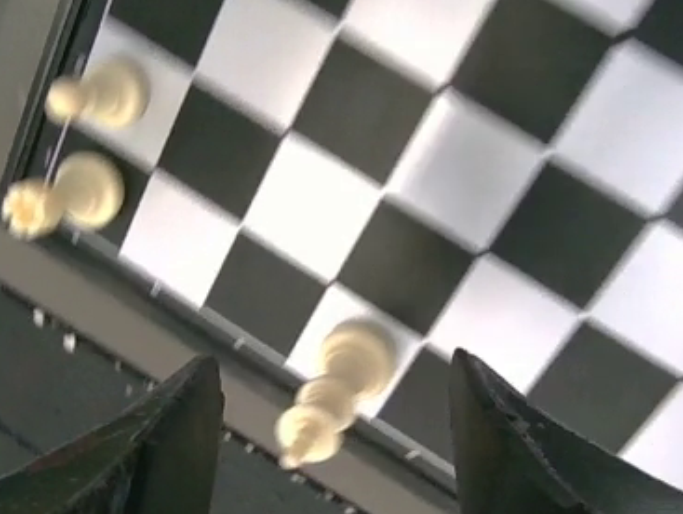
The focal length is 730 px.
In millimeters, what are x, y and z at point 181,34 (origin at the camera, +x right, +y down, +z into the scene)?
(-50, -70, 230)

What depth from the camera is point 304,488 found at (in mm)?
287

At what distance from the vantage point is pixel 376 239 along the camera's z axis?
0.229 metres

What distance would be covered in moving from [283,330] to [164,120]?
3.14 inches

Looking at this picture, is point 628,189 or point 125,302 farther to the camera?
point 125,302

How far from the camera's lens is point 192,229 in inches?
9.77

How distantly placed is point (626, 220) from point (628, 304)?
2.5cm

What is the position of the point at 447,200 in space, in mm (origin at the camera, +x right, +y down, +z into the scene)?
(32, -17, 220)

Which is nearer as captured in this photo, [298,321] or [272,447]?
[298,321]

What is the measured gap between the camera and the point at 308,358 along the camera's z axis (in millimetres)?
248

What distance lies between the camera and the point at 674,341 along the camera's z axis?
0.693 ft

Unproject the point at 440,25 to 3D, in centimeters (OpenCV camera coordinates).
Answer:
(2.8, -6.6, 20.7)

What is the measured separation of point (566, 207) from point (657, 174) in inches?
1.03

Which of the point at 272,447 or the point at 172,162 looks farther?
the point at 272,447

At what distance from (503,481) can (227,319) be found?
16.7cm

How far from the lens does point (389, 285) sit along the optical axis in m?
0.232

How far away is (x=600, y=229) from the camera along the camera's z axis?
209 mm

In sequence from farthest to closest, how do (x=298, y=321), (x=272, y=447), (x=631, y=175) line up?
1. (x=272, y=447)
2. (x=298, y=321)
3. (x=631, y=175)

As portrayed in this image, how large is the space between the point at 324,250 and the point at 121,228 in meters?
0.075

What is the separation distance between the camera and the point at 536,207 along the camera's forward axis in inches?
8.37

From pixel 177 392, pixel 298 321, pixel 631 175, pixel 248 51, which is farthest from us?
pixel 298 321

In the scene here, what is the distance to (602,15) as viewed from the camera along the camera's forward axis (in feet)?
0.639

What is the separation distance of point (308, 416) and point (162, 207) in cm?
9.6
